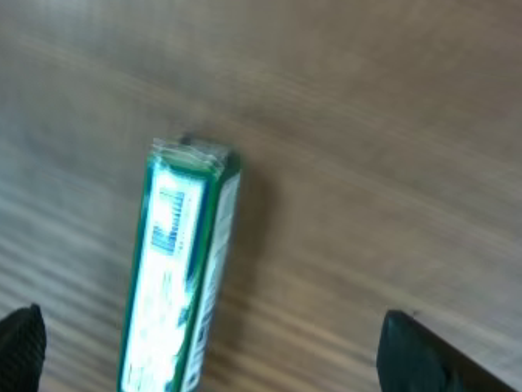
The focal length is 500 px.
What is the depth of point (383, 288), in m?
0.181
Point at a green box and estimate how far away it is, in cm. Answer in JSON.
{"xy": [192, 166], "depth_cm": 15.5}
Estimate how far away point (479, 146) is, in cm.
16.6
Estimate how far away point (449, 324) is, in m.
0.178
